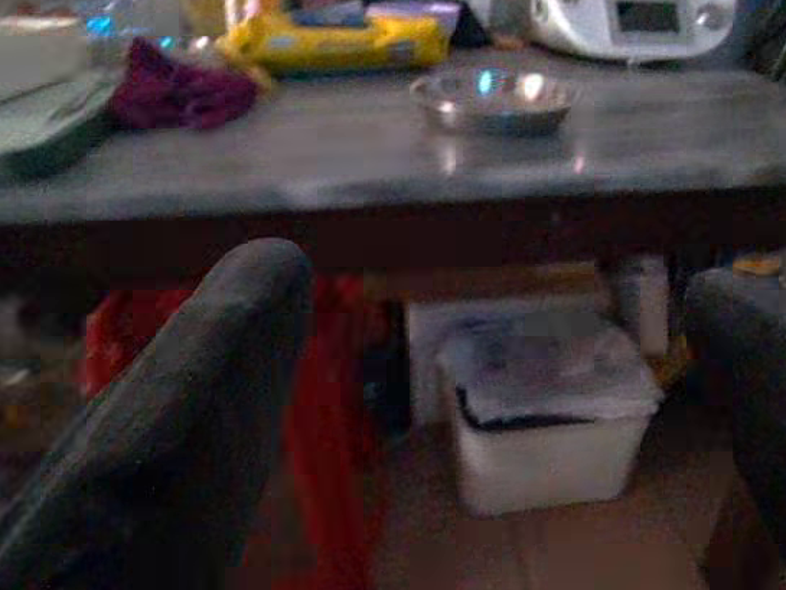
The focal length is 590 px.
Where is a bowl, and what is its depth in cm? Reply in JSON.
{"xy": [515, 93], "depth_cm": 56.3}
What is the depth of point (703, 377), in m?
0.097
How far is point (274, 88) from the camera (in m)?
0.635
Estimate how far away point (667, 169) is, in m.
0.444
